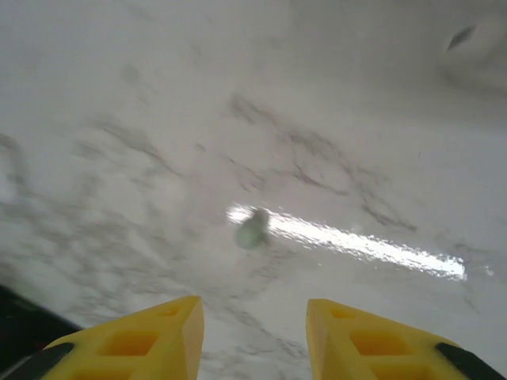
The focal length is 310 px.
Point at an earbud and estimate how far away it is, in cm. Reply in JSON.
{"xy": [252, 231], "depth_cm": 20.3}
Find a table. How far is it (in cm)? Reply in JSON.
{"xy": [356, 119], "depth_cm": 15.9}
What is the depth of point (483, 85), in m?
0.13
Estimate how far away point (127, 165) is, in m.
0.24
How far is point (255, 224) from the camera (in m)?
0.21
